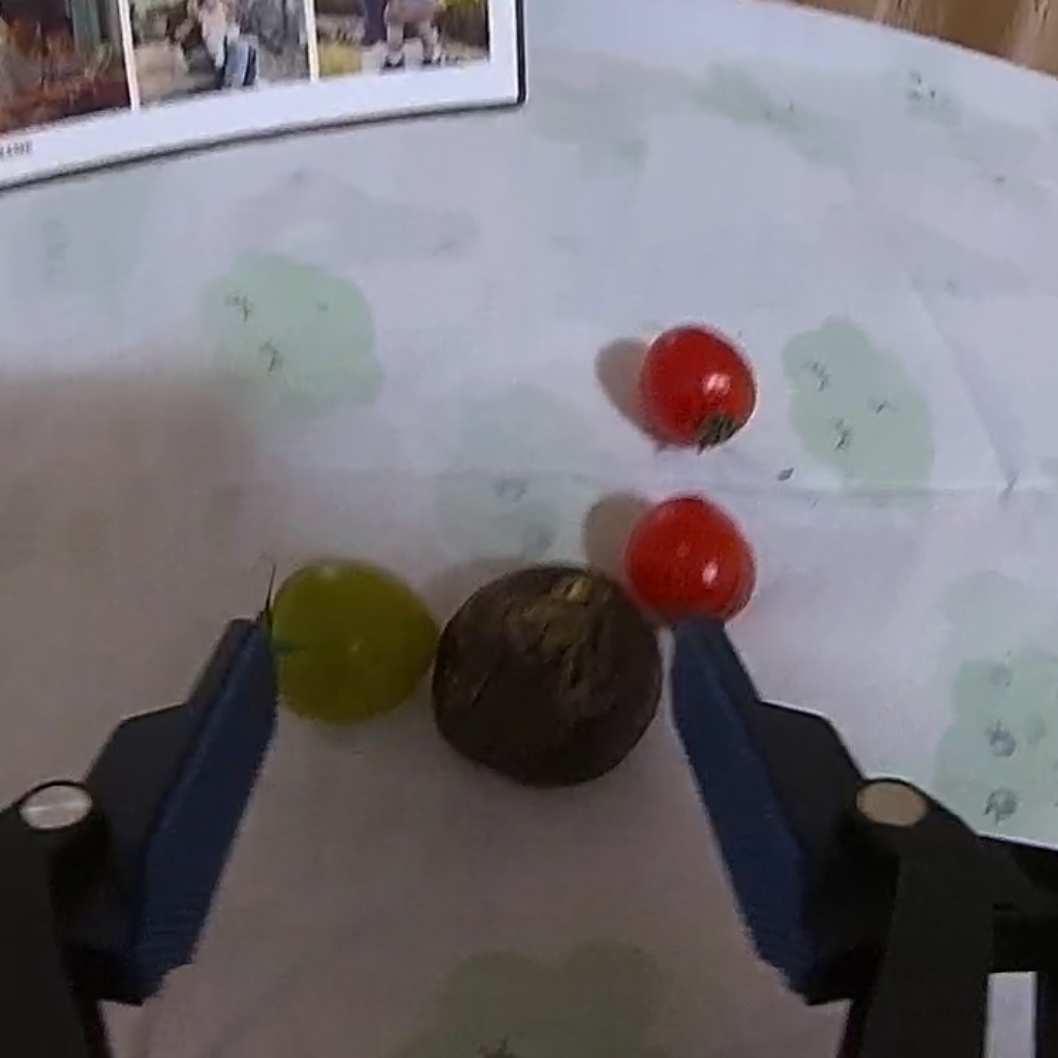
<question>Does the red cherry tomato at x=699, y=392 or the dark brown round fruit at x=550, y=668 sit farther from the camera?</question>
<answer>Farther: the red cherry tomato</answer>
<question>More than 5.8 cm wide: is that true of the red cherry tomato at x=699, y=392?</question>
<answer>no</answer>
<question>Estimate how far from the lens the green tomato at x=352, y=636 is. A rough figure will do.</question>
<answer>That's 0.14 m.</answer>
